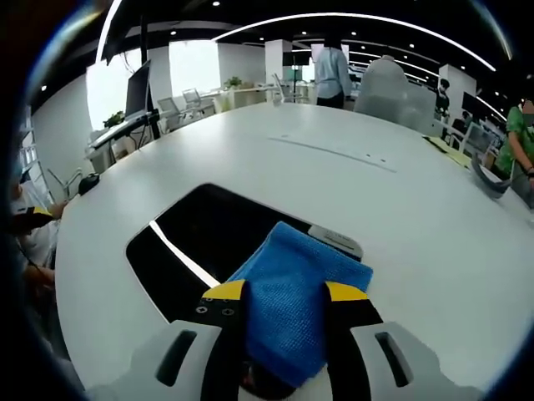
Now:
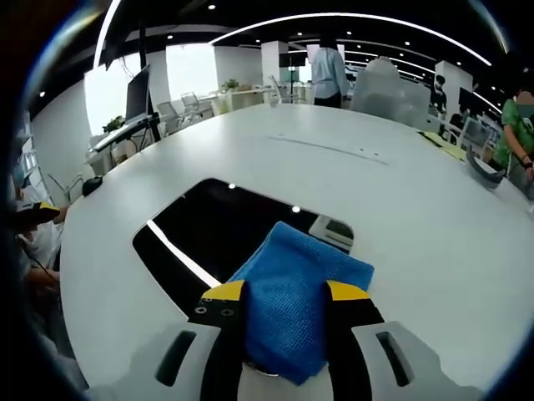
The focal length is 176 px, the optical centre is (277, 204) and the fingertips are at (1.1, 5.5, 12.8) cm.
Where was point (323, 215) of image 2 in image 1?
[318, 226]
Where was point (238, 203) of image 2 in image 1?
[238, 205]
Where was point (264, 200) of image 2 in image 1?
[264, 209]
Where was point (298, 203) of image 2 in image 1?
[296, 213]
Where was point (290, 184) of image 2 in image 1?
[292, 191]
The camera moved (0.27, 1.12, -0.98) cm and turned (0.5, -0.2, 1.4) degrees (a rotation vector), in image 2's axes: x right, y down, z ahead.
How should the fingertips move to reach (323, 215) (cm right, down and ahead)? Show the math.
In image 1: (318, 226)
Lens distortion: small
With the camera's turn undone = (318, 226) rotated by (-0.5, 0.2, -1.4) degrees = (319, 227)
Disparity in y = 227 - 215 = 12 px
Pixels from centre = 227 - 204 = 23 px
Depth = (focal length × move down - pixels from centre × move ahead) / disparity = (176 × 1.12 - 23 × (-0.98)) / 12 = (197.12 - (-22.54)) / 12 = 219.66 / 12 = 18.3 cm
Right of the camera = (x - centre x) × depth / focal length = (323 - 277) × 18.3 / 176 = 4.8 cm
Down from the camera = (y - centre y) × depth / focal length = (215 - 204) × 18.3 / 176 = 1.1 cm
From the fingertips = (right, down, depth) - fingertips = (4.8, 1.1, 18.3) - (1.1, 5.5, 12.8) = (3.7, -4.4, 5.5) cm
Between the fingers? no
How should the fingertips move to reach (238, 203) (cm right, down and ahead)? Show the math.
In image 1: (238, 205)
Lens distortion: small
With the camera's turn undone = (238, 205) rotated by (-0.5, 0.2, -1.4) degrees = (239, 207)
Disparity in y = 207 - 203 = 4 px, too small to triangulate
Depth ≈ 21.4 cm
Right of the camera ≈ -4.9 cm
Down from the camera ≈ -0.1 cm
From the fingertips = (right, down, depth) - fingertips = (-4.9, -0.1, 21.4) - (1.1, 5.5, 12.8) = (-6.0, -5.6, 8.6) cm
Between the fingers? no
